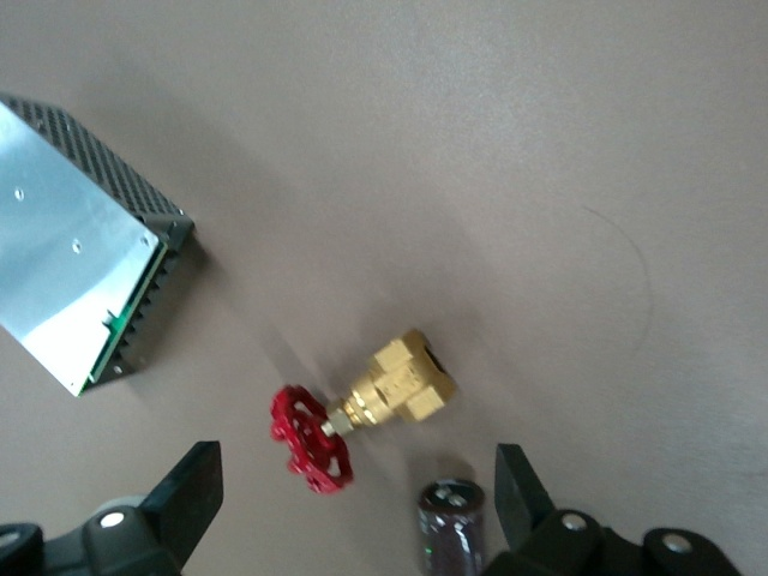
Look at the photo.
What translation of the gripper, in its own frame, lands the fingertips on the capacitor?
3.7 cm to the right; 4.0 cm down; 2.7 cm forward
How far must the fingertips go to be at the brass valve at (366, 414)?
3.6 cm
